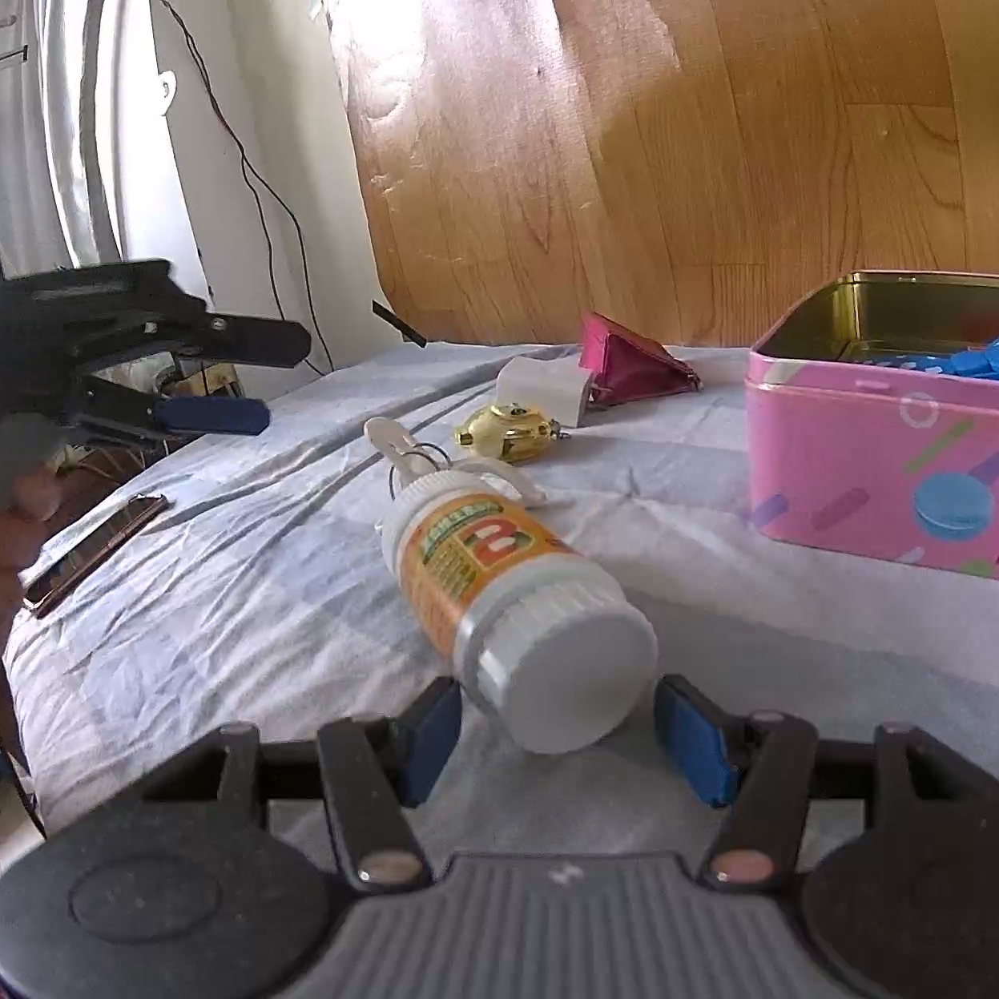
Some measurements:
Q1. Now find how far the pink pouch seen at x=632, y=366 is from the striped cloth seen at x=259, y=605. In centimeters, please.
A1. I'd say 27 centimeters.

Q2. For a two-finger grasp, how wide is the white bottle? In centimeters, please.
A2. It measures about 4 centimeters.

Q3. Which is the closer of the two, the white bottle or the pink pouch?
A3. The white bottle is the nearer one.

